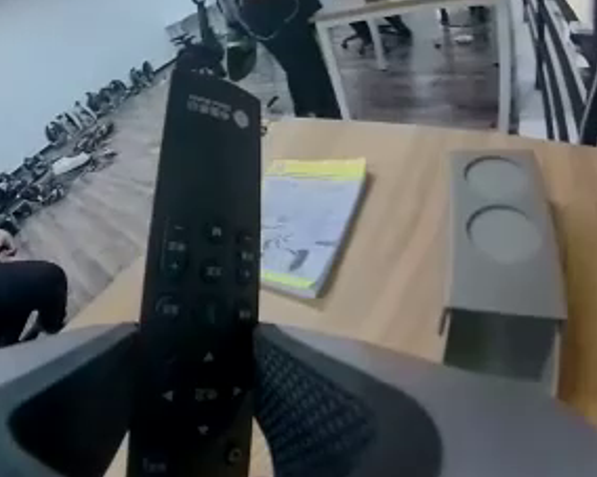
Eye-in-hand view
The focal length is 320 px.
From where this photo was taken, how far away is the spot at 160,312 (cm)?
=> Close to 9.3 cm.
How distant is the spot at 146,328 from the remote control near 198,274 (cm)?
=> Close to 2.4 cm.
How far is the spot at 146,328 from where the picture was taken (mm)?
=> It's about 91 mm away.
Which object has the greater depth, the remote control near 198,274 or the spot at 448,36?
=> Looks like the spot at 448,36.
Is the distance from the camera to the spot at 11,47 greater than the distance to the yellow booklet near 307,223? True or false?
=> True.
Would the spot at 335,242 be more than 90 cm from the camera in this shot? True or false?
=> False.
